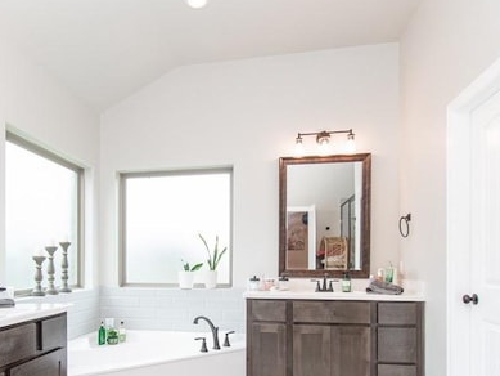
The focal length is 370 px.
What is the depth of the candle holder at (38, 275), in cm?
296.9
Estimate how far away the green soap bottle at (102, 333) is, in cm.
337.1
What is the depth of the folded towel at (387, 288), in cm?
289.6
